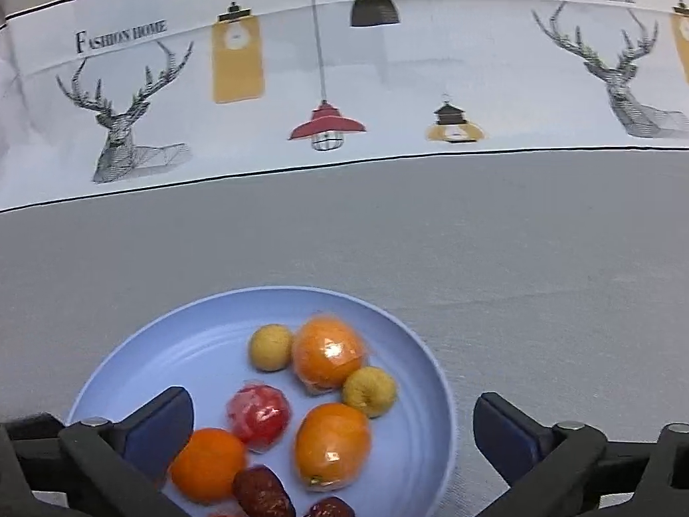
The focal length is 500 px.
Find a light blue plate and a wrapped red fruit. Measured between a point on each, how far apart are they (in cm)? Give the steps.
Light blue plate: at (418, 433), depth ~ 23.5 cm
Wrapped red fruit: at (260, 414), depth ~ 22.9 cm
Gap across the image ~ 7.7 cm
Depth gap = 23.5 - 22.9 = 0.6 cm
Total distance = sqrt(gap across the image**2 + depth gap**2) = sqrt(7.7**2 + 0.6**2) = 7.7 cm
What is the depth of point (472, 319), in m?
0.30
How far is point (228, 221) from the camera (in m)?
0.43
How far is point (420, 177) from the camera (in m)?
0.45
